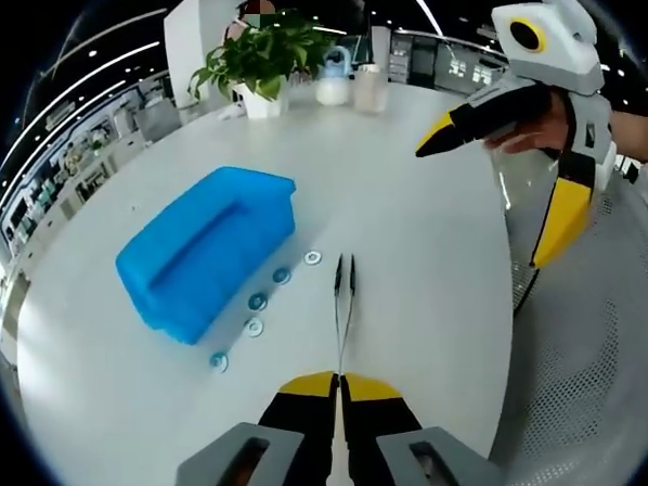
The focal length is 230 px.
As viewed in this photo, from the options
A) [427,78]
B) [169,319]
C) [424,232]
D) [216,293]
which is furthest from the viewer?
[427,78]

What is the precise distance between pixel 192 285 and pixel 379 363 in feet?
0.49

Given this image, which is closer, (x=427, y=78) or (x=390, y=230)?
(x=390, y=230)

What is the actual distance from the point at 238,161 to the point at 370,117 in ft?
1.19

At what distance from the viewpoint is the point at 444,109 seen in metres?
0.68

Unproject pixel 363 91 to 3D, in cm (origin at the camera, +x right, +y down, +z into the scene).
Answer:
(9.1, -38.4, 48.2)

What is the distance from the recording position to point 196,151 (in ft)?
1.65

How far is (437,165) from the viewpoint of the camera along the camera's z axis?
13.60 inches

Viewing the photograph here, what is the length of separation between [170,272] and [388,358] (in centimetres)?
24.7

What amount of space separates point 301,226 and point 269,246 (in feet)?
0.18

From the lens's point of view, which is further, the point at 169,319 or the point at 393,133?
the point at 393,133

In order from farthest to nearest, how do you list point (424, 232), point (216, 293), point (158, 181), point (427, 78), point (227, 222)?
point (427, 78)
point (158, 181)
point (227, 222)
point (424, 232)
point (216, 293)

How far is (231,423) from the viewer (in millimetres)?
122

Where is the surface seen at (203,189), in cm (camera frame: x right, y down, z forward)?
(-14.6, -6.6, 24.5)

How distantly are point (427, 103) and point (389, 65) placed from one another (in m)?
5.23

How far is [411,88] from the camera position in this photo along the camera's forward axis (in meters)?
1.04

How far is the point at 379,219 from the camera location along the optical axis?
25.6 centimetres

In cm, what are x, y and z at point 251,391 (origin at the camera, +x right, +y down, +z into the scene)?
(-5.7, 11.0, 14.1)

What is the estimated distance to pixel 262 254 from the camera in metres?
0.21

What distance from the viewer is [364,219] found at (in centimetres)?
25.8

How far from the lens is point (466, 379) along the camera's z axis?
0.13 m

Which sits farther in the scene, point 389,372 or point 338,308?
point 338,308

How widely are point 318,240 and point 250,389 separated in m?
0.16
